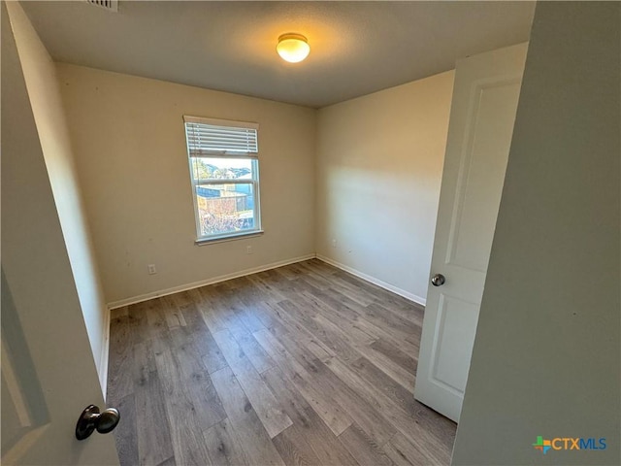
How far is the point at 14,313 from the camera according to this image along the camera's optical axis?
1.44 ft

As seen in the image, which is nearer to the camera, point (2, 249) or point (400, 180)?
point (2, 249)

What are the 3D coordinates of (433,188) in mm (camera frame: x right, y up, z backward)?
(1305, 470, -2732)

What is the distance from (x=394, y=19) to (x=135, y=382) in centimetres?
303

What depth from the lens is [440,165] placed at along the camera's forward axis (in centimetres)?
263

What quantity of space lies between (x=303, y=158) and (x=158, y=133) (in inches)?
77.5

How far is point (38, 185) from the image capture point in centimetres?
48

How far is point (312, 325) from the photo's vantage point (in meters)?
2.57

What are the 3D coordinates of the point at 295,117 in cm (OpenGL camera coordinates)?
(-22, 170, -379)

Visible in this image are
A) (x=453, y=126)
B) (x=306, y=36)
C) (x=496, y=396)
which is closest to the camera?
(x=496, y=396)

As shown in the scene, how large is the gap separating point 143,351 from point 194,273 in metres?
1.27

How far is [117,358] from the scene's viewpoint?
2094 millimetres

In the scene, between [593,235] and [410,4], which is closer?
[593,235]

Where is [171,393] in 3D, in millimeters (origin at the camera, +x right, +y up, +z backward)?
(-963, -1111, -1777)

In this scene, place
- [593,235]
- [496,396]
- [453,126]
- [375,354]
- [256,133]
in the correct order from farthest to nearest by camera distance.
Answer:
[256,133] → [375,354] → [453,126] → [496,396] → [593,235]

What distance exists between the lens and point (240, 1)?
1450 mm

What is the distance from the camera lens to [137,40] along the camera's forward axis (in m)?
1.88

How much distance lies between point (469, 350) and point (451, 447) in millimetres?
550

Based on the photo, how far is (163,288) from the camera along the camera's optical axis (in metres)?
3.14

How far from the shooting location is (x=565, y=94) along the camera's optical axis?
0.41 m

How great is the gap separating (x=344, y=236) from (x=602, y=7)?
11.9 feet

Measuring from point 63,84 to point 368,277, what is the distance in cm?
385

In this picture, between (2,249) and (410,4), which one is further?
(410,4)
